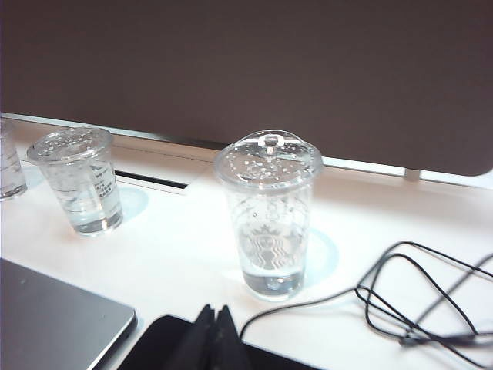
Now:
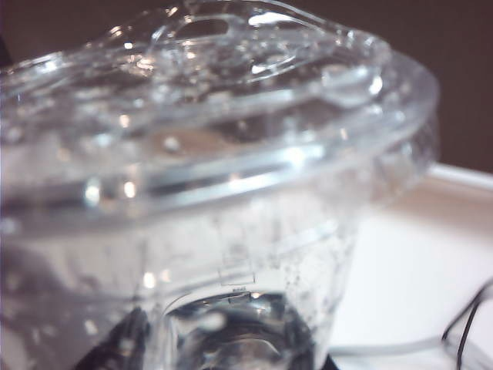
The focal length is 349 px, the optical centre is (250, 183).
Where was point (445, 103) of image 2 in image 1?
[352, 108]
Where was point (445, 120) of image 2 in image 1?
[354, 121]
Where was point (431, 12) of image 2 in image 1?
[333, 37]
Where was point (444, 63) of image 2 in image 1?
[347, 76]
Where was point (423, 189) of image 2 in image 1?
[344, 179]
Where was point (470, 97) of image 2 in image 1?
[369, 102]
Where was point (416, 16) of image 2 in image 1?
[322, 40]
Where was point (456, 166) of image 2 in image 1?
[368, 158]
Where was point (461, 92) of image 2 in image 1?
[362, 98]
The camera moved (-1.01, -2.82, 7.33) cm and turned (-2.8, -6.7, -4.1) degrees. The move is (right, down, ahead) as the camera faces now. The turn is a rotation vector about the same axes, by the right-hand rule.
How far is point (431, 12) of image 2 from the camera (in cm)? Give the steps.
Match in image 1: (333, 37)
Lens distortion: small
Without the rotation = (333, 37) rotated by (2.8, 6.7, 4.1) degrees = (392, 19)
Parallax in x = 392 - 431 = -39 px
Pixels from centre = 392 - 250 = 142 px
Depth = (focal length × move right - pixels from centre × move ahead) / parallax = (349 × (-1.01) - 142 × 7.33) / (-39) = (-352.49 - 1040.86) / (-39) = -1393.35 / (-39) = 35.7 cm
